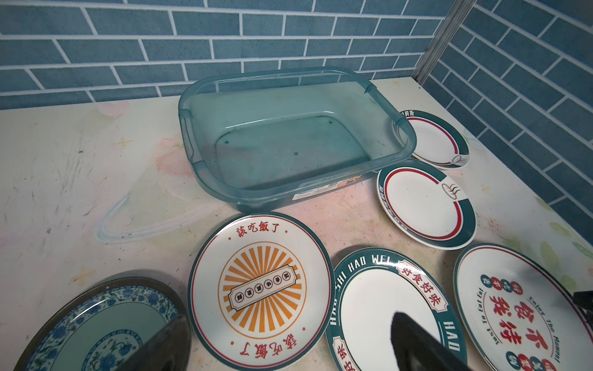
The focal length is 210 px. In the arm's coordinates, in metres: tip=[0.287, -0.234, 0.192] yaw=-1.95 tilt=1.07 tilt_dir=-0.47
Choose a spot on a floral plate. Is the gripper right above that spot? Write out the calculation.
Floral plate: pixel (103, 325)
Going straight down, the gripper lands at: (263, 337)
Offset right in the picture ≈ -0.179 m
Offset up in the picture ≈ 0.009 m
Picture right, in the arm's axes = (cos(yaw), sin(yaw)) = (cos(-1.95), sin(-1.95)) = (-0.370, -0.929)
Picture up, in the arm's axes = (-sin(yaw), cos(yaw)) = (0.929, -0.370)
Move = offset right · picture right + offset up · picture up = -0.179 · (-0.370, -0.929) + 0.009 · (0.929, -0.370) = (0.075, 0.163) m
Goal = tip + move = (0.287, -0.234) + (0.075, 0.163) = (0.362, -0.071) m
Distance to move = √(0.075² + 0.163²) = 0.179 m
Lined up (within 0.02 m)? 0.179 ≥ 0.02, so no
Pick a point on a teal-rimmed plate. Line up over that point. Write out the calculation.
Teal-rimmed plate: pixel (384, 285)
Going straight down, the gripper lands at: (263, 337)
Offset right in the picture ≈ 0.168 m
Offset up in the picture ≈ 0.059 m
Picture right, in the arm's axes = (cos(yaw), sin(yaw)) = (cos(-1.95), sin(-1.95)) = (-0.370, -0.929)
Picture up, in the arm's axes = (-sin(yaw), cos(yaw)) = (0.929, -0.370)
Move = offset right · picture right + offset up · picture up = 0.168 · (-0.370, -0.929) + 0.059 · (0.929, -0.370) = (-0.007, -0.178) m
Goal = tip + move = (0.287, -0.234) + (-0.007, -0.178) = (0.280, -0.412) m
Distance to move = √((-0.007)² + (-0.178)²) = 0.178 m
Lined up before moving (within 0.02 m)? 0.178 ≥ 0.02, so no
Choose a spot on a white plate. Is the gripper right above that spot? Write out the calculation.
White plate: pixel (260, 291)
Going straight down, the gripper lands at: (263, 337)
Offset right in the picture ≈ -0.007 m
Offset up in the picture ≈ 0.048 m
Picture right, in the arm's axes = (cos(yaw), sin(yaw)) = (cos(-1.95), sin(-1.95)) = (-0.370, -0.929)
Picture up, in the arm's axes = (-sin(yaw), cos(yaw)) = (0.929, -0.370)
Move = offset right · picture right + offset up · picture up = -0.007 · (-0.370, -0.929) + 0.048 · (0.929, -0.370) = (0.047, -0.011) m
Goal = tip + move = (0.287, -0.234) + (0.047, -0.011) = (0.334, -0.245) m
Distance to move = √(0.047² + (-0.011)²) = 0.048 m
Lined up (within 0.02 m)? 0.048 ≥ 0.02, so no
